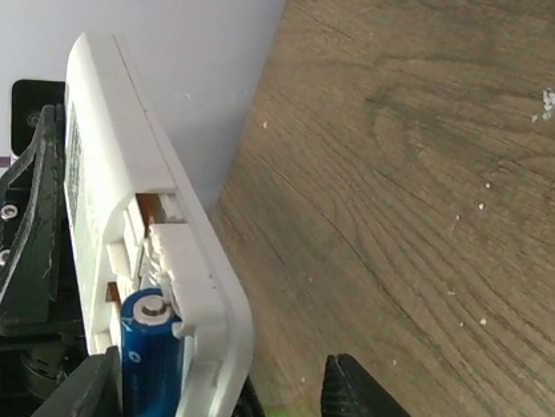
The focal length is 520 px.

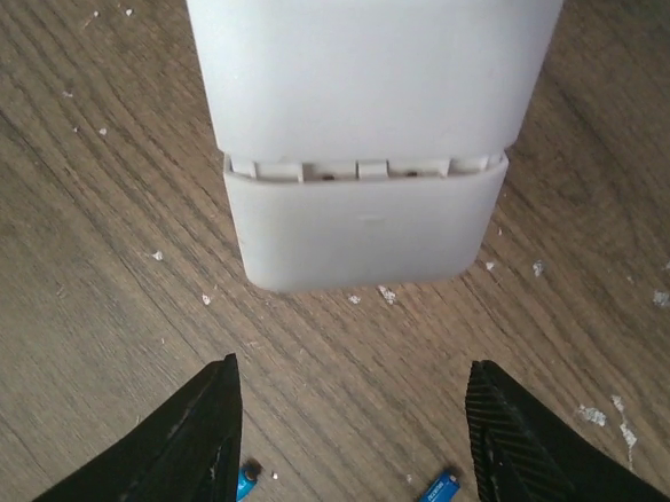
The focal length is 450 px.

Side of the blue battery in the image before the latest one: left.
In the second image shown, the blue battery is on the right.
